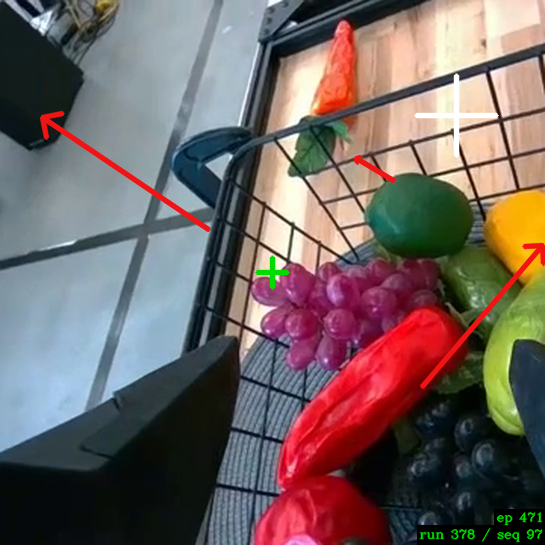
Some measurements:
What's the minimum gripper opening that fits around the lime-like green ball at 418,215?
6.4 centimetres
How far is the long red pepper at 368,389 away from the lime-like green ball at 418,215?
9.9 centimetres
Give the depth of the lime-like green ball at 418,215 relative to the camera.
27.3 centimetres
